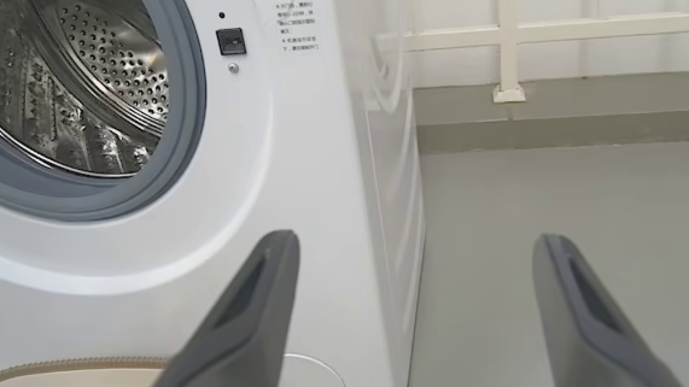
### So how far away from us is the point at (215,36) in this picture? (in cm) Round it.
About 50 centimeters.

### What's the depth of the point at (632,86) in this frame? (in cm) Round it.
I'd estimate 134 centimeters.

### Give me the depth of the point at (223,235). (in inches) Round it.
Roughly 23 inches.

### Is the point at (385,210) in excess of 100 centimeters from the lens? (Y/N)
N

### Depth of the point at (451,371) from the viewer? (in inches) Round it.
Around 30 inches.

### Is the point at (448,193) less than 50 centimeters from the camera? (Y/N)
N

